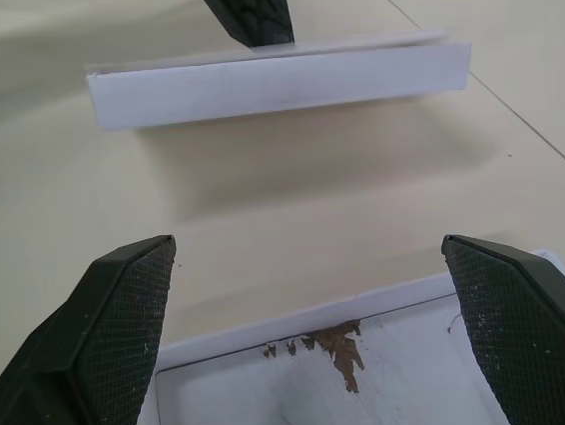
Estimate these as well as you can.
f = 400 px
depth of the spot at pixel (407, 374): 16.0 centimeters
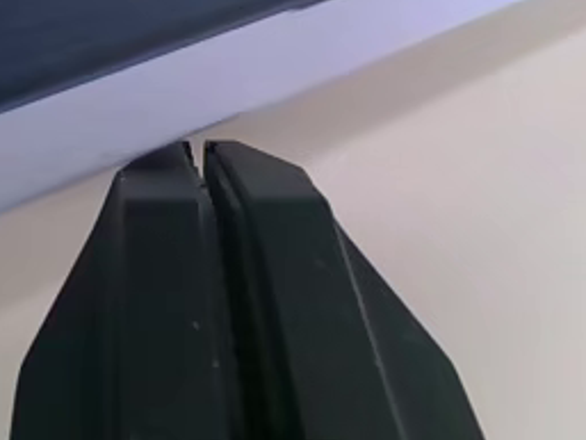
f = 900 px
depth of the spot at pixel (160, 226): 7.4 centimeters
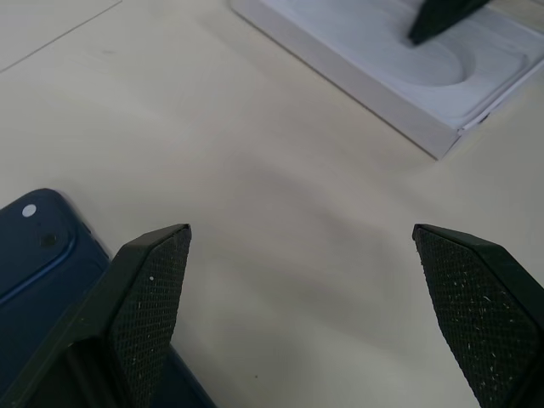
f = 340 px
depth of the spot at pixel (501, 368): 6.4 centimeters
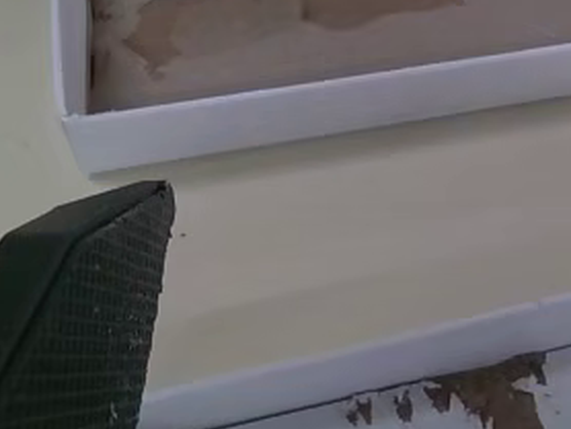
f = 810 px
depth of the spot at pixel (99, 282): 8.1 centimeters
